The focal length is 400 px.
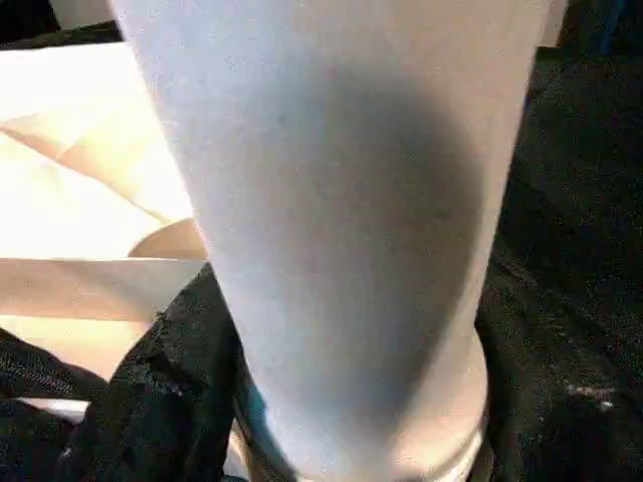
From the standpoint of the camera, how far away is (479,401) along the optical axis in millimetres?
74

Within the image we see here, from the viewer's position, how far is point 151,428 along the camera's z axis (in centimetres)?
6.1

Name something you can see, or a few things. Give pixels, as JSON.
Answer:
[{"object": "socket collar", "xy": [462, 401]}]
